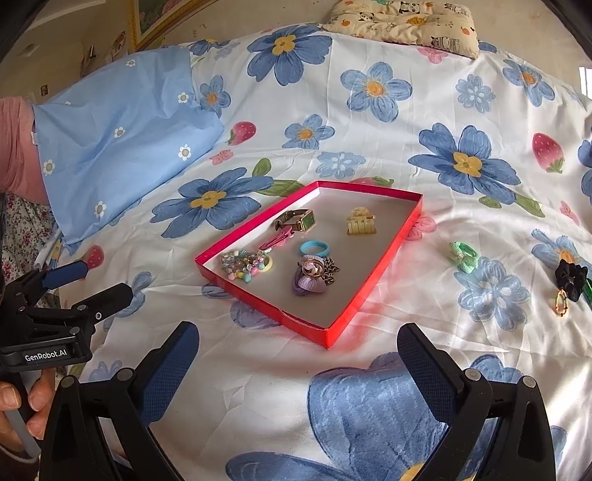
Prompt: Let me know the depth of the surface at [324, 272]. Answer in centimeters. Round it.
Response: 26 cm

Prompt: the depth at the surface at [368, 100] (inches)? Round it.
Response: 20 in

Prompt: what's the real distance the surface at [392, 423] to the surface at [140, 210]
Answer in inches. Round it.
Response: 26 in

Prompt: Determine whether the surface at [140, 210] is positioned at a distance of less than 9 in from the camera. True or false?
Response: false

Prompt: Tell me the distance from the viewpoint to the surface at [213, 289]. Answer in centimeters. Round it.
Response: 28 cm

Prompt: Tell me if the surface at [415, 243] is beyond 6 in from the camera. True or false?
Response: true

